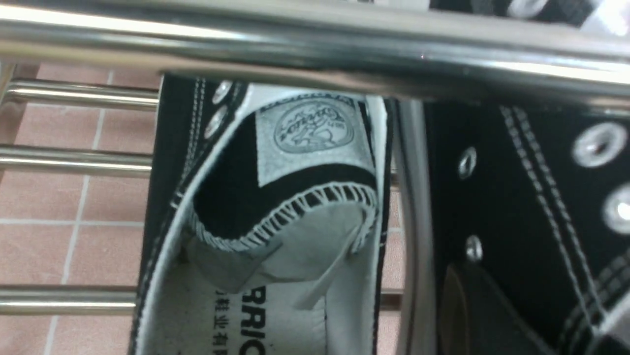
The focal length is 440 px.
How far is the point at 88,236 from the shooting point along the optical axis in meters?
0.256

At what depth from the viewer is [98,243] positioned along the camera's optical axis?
25.5 cm

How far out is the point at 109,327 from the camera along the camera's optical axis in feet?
0.770

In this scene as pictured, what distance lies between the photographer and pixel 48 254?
247 millimetres

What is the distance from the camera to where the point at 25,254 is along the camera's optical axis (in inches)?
9.65

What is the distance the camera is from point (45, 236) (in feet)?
0.825

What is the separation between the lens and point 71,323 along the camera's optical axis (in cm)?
23.2

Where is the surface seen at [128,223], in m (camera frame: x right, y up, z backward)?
(-0.112, -0.024, -0.265)

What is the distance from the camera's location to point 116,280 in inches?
9.73

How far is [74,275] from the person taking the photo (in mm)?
244
